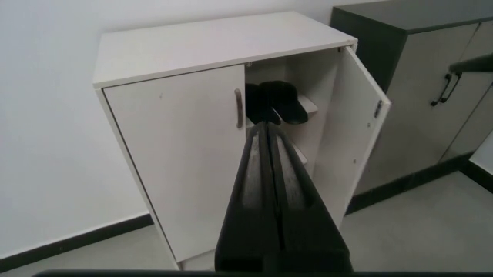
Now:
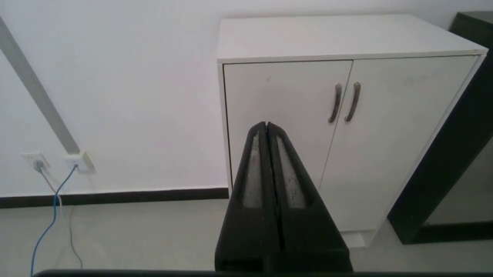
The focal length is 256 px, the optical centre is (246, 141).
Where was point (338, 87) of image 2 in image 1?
[237, 92]
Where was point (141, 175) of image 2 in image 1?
[52, 222]
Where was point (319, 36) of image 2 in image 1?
[209, 43]
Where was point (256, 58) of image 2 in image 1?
[139, 76]
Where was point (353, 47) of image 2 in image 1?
[242, 50]
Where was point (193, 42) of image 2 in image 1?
[77, 63]
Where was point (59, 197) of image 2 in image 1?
out of view
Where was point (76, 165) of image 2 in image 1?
out of view
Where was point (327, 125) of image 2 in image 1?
[237, 131]
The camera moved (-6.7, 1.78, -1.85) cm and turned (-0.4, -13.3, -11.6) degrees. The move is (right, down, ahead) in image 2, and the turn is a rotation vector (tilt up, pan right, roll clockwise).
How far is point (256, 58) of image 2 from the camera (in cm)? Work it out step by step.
Match in image 1: (139, 76)
Lens distortion: small
Without the rotation = (139, 76) rotated by (0.4, 13.3, 11.6) degrees = (217, 65)
Parallax in x = 217 − 256 = -39 px
Pixels from centre = 217 − 246 = -29 px
Depth = (focal length × move right − pixels from centre × move ahead) / parallax = (256 × (-6.7) − (-29) × (-1.85)) / (-39) = (-1715.2 − 53.65) / (-39) = -1768.85 / (-39) = 45.4 cm
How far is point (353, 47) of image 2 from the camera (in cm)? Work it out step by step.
Match in image 1: (242, 50)
Lens distortion: small
Without the rotation = (242, 50) rotated by (0.4, 13.3, 11.6) degrees = (321, 52)
Parallax in x = 321 − 353 = -32 px
Pixels from centre = 321 − 246 = 75 px
Depth = (focal length × move right − pixels from centre × move ahead) / parallax = (256 × (-6.7) − 75 × (-1.85)) / (-32) = (-1715.2 − (-138.75)) / (-32) = -1576.45 / (-32) = 49.3 cm
